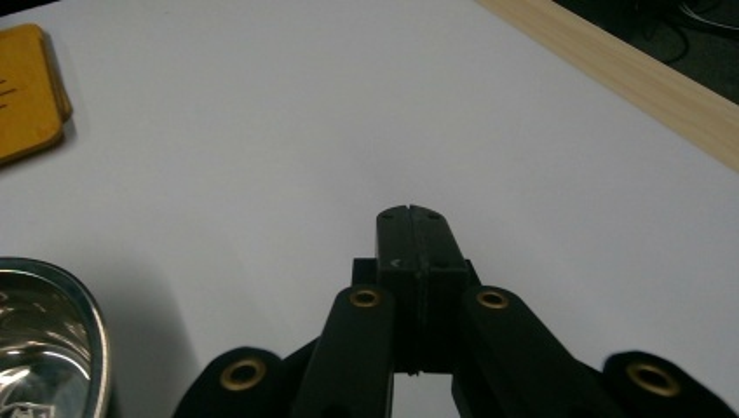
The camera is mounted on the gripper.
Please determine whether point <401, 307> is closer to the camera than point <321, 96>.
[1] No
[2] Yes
2
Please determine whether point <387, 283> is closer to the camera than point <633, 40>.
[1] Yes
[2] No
1
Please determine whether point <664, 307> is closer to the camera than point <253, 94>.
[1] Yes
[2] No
1
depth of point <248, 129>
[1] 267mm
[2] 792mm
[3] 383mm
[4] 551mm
1
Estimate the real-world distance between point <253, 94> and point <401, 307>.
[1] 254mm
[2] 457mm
1
